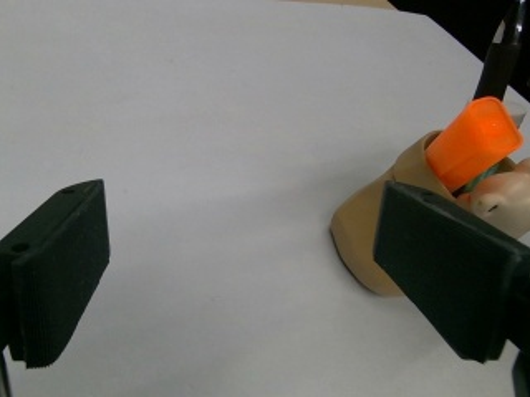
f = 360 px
Edge to edge, the orange marker @ (481, 136) spans 2 centimetres.
Along the camera's viewing axis, the small pale figurine @ (507, 199) is 14 centimetres out.
The distance from the camera to the orange marker @ (481, 136) is 14 centimetres.
